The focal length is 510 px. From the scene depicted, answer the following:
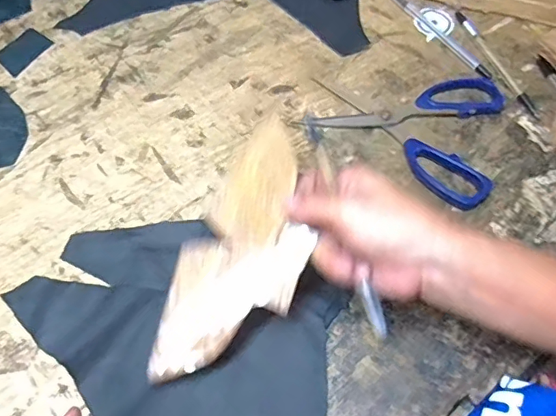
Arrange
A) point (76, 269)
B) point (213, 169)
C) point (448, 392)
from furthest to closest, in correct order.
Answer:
point (213, 169), point (76, 269), point (448, 392)

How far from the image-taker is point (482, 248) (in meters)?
0.29

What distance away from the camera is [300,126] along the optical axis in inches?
18.13

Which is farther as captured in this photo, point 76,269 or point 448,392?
point 76,269

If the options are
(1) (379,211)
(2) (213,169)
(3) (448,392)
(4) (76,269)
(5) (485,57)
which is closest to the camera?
(1) (379,211)

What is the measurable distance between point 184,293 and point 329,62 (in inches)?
10.99

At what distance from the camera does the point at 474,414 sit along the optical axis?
30.8 cm

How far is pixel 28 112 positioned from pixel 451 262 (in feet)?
1.27

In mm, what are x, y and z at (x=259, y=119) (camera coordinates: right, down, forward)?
(-17, -80, 460)

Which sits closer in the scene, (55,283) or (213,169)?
(55,283)

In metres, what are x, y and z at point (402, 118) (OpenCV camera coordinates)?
(0.113, -0.081, 0.459)

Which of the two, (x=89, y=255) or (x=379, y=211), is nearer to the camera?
(x=379, y=211)

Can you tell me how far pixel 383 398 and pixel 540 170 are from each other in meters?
0.24

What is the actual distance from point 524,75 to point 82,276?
0.44 meters

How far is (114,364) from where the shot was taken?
342 millimetres

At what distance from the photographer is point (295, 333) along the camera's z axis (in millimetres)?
364

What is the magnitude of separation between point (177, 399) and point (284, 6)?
39.4 cm

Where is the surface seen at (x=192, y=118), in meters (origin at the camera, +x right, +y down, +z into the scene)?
(-0.078, -0.081, 0.460)

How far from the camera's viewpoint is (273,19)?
1.712ft

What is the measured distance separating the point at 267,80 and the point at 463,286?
27.7 centimetres

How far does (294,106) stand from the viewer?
467mm

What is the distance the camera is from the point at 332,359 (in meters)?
0.36

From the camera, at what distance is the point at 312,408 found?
345 millimetres
